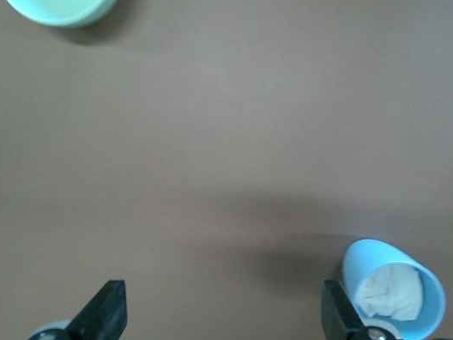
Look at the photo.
How far is the cup at column 370, row 262 from the end of the gripper fingers in centimetres? Answer in JSON. -> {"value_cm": 21.7}
